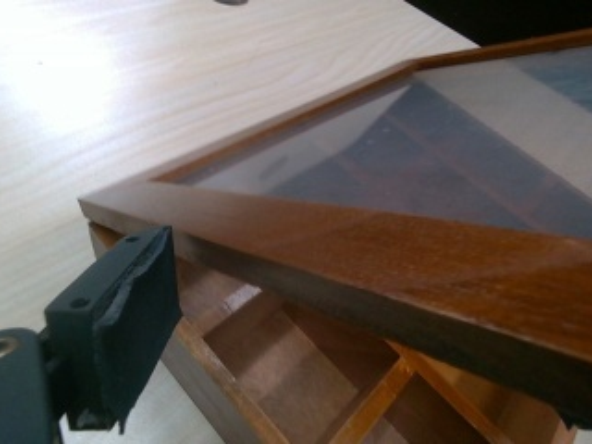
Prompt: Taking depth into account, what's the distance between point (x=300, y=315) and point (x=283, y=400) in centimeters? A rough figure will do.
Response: 4

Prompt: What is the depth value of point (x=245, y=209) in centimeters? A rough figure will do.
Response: 11

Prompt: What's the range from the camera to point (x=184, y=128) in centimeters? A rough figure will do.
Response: 29

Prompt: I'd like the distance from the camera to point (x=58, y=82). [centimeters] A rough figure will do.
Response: 29

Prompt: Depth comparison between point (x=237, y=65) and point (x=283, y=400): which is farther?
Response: point (x=237, y=65)

